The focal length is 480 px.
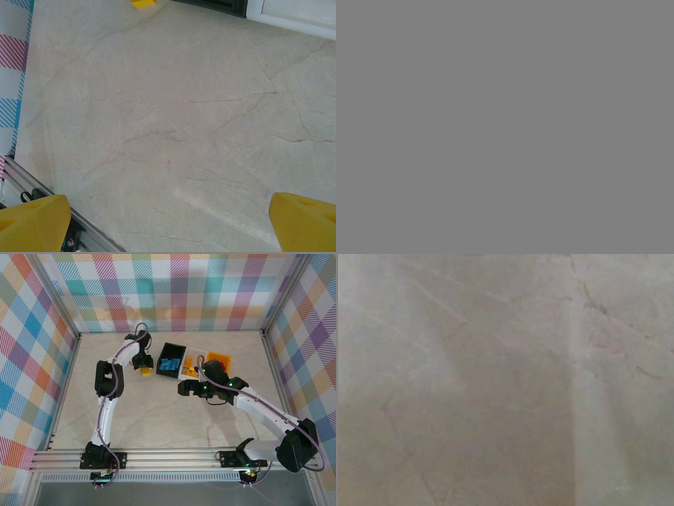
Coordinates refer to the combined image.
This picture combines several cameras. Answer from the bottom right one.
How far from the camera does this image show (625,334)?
0.263 feet

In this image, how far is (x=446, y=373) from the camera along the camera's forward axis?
78 millimetres

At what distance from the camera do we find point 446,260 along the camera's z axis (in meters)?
0.072

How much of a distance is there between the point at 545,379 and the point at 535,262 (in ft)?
0.062

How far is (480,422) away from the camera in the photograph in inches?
3.20

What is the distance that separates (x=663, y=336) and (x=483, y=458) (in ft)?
0.119

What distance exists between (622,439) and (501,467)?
22 mm

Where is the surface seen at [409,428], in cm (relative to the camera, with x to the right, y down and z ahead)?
(-1.6, 0.8, 8.0)

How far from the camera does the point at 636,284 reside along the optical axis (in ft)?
0.256

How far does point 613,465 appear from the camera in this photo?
8.8 centimetres

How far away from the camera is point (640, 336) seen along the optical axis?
0.265 ft

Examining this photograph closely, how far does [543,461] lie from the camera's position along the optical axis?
8.6 cm

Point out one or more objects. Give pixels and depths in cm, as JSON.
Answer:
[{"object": "marble worktop", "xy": [442, 291], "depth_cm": 7.3}]

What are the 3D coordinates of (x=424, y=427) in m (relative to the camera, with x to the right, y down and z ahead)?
(-0.014, 0.008, 0.080)
